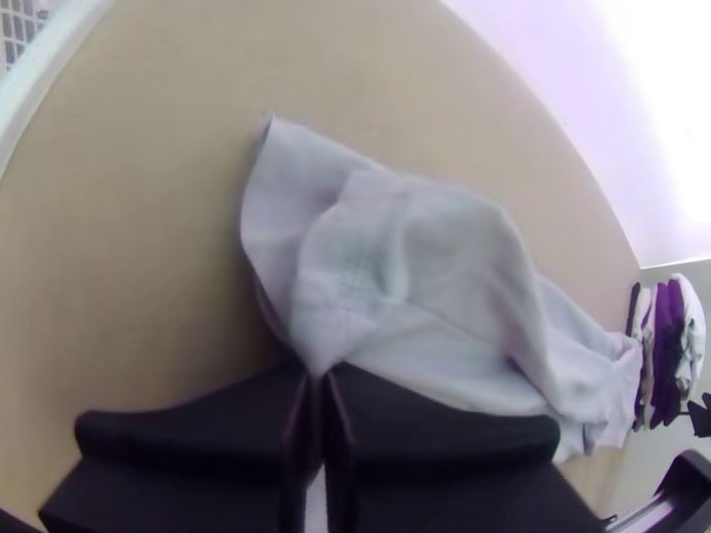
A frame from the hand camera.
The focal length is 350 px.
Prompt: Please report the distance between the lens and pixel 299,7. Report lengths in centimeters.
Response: approximately 17.4cm

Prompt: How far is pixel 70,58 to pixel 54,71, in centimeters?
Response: approximately 1.2cm

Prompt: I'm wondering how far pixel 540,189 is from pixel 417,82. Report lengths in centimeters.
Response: approximately 18.1cm

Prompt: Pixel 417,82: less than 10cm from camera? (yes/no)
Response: no

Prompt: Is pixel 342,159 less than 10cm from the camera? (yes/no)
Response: no

